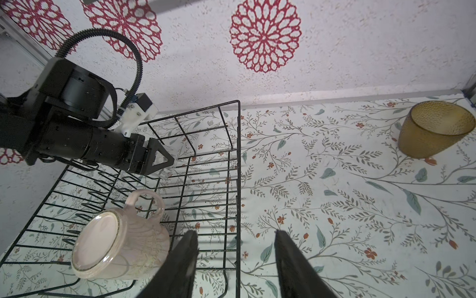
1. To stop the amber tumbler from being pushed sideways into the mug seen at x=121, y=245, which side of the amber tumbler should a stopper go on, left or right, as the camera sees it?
left
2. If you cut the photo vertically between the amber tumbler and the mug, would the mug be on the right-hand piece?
no
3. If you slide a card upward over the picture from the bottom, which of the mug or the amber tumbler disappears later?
the amber tumbler
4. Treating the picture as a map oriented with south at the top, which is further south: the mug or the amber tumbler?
the amber tumbler
